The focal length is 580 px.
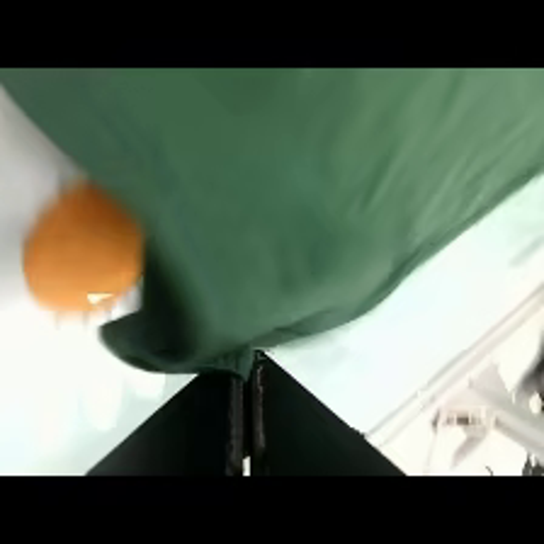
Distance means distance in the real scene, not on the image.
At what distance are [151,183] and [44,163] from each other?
31mm

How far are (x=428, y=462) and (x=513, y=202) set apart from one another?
0.196 meters

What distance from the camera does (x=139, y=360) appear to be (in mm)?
188

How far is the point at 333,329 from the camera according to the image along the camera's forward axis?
0.883ft

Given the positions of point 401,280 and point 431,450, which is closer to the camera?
point 401,280

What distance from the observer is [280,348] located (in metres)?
0.244

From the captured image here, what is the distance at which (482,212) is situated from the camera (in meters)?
0.324

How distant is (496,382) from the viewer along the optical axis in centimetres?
41.5

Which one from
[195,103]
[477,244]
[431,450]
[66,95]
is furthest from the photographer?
[431,450]

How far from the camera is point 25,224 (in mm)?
138

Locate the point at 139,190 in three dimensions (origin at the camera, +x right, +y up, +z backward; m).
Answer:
(-0.030, 0.024, -0.155)

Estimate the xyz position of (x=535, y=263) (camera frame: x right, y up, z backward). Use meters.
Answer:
(0.217, 0.014, -0.449)

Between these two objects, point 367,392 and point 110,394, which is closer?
point 110,394

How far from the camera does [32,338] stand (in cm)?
15.5

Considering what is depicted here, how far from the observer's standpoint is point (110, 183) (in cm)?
14.8

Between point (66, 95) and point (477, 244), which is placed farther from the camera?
point (477, 244)

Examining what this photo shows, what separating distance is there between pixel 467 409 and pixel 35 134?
34.3 centimetres

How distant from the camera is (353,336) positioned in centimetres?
28.6

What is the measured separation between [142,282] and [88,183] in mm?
38

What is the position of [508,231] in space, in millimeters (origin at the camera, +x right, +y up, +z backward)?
(164, 32, -375)

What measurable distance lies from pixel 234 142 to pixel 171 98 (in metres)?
0.028

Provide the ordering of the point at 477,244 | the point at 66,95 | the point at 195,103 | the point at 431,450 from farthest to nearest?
1. the point at 431,450
2. the point at 477,244
3. the point at 195,103
4. the point at 66,95

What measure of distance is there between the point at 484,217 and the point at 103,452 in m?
0.244
